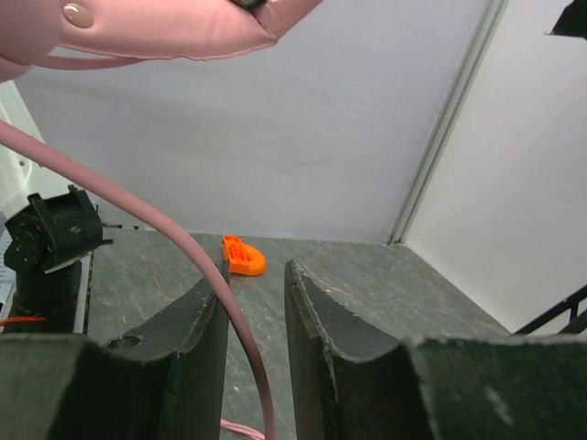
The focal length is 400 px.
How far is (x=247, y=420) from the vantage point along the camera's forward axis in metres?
0.408

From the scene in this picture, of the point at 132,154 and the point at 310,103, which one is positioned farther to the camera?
the point at 310,103

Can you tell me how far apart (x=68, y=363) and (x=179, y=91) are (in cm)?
73.7

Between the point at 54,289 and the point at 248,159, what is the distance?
0.466 m

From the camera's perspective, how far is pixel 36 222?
0.379 metres

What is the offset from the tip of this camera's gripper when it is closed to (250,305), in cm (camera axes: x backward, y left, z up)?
(-44.1, 5.1, -11.1)

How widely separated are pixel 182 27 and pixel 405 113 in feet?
2.601

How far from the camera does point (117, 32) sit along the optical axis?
16.6 centimetres

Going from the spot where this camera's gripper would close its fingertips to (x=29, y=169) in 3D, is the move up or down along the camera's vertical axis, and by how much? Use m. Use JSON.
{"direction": "up", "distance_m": 0.070}

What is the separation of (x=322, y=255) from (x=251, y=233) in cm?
17.8

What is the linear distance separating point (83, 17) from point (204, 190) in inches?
25.82

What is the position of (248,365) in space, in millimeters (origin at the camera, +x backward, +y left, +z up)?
(-479, 56, -178)

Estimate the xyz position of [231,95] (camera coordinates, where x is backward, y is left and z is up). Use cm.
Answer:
(-73.9, 11.7, 23.4)

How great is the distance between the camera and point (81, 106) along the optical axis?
650 millimetres

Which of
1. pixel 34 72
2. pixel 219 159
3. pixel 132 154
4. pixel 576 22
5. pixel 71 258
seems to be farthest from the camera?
pixel 219 159

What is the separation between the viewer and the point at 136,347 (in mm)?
67

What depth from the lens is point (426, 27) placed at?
828mm

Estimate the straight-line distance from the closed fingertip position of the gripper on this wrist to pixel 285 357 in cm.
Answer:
39.8

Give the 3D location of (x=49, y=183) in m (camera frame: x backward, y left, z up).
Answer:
(-0.400, 0.259, 0.039)

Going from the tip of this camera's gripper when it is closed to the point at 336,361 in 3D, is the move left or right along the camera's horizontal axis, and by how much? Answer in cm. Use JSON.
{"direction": "right", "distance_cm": 2.0}

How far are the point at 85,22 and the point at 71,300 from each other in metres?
0.397

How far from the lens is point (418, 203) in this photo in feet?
3.297

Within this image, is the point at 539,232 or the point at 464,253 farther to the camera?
the point at 464,253

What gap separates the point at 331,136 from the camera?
859mm

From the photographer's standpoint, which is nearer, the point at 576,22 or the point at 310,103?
the point at 576,22

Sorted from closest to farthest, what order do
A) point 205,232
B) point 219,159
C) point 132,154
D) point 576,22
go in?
point 576,22
point 132,154
point 219,159
point 205,232

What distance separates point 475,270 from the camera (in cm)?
85.0
